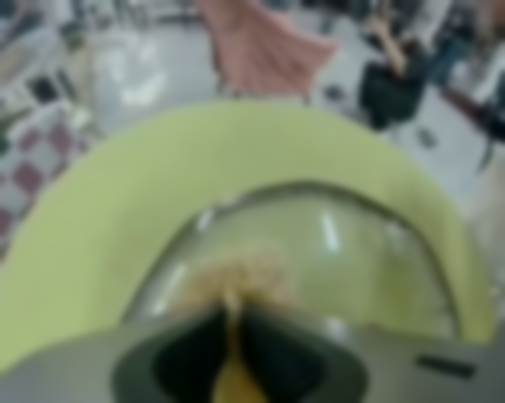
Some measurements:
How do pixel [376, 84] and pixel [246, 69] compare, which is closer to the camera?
pixel [246, 69]
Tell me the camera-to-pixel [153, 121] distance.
229 mm
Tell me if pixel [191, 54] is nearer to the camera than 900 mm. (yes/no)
no
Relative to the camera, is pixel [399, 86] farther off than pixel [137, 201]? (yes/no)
yes
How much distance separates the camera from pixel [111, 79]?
1643 mm
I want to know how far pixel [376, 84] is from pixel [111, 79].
2462 mm
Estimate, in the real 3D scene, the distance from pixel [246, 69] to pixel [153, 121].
923 mm
